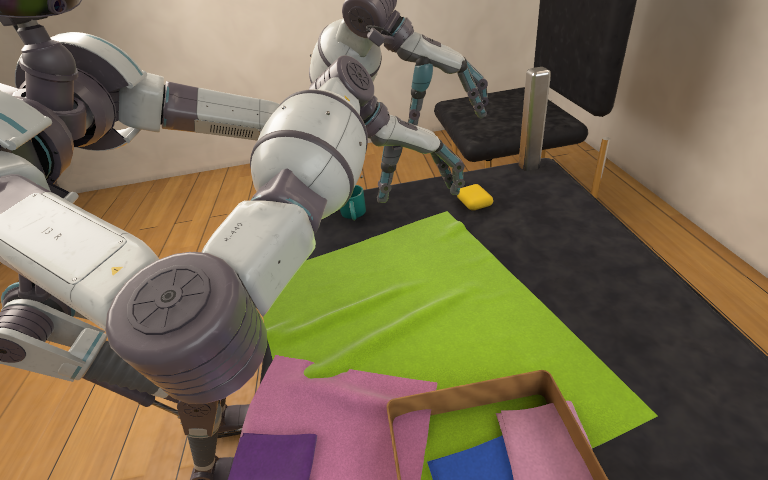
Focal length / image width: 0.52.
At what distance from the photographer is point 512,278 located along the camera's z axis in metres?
0.828

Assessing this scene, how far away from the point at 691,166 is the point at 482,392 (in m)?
2.124

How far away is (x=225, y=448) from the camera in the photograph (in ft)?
4.807

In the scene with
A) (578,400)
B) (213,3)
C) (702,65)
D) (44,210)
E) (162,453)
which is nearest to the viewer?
(44,210)

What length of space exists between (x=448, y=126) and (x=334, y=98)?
167.5 cm

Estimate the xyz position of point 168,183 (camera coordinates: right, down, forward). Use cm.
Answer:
(-173.0, -45.4, 327.8)

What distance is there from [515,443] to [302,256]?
387mm

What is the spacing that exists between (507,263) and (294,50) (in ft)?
8.745

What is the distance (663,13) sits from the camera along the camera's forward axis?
2.071 meters

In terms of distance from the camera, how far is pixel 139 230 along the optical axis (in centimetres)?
275.0

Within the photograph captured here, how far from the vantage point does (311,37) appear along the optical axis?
2902 mm

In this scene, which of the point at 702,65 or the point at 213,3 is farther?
the point at 213,3

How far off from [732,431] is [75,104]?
47.11 inches

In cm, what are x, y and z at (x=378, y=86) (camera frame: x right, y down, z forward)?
(-4.3, -119.0, 316.6)

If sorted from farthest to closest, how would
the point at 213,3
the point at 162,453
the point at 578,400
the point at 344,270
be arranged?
the point at 213,3 → the point at 162,453 → the point at 344,270 → the point at 578,400

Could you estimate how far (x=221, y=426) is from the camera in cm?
147.1

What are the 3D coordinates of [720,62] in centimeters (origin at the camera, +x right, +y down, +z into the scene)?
(149.3, -78.7, 181.1)

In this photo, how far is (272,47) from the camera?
2.906 meters

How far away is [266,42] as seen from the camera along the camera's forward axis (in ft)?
9.457

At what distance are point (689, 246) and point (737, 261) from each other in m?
0.189

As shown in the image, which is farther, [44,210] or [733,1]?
[733,1]

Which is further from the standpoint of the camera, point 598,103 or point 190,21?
point 190,21

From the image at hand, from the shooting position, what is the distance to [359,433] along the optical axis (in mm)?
610
